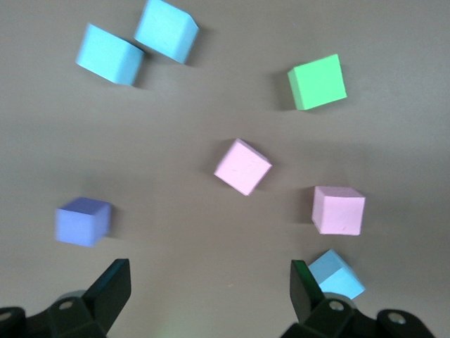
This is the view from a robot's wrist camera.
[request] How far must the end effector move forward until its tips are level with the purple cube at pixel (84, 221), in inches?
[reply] Still 11.0 in.
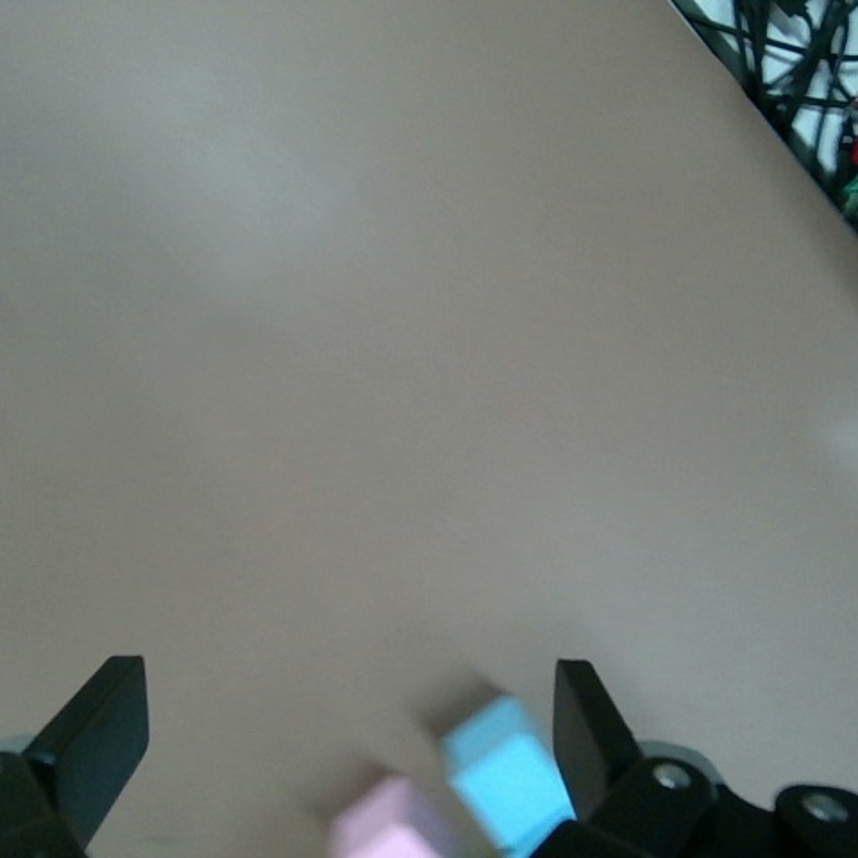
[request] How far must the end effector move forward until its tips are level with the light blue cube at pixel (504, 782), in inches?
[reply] Still 10.8 in.
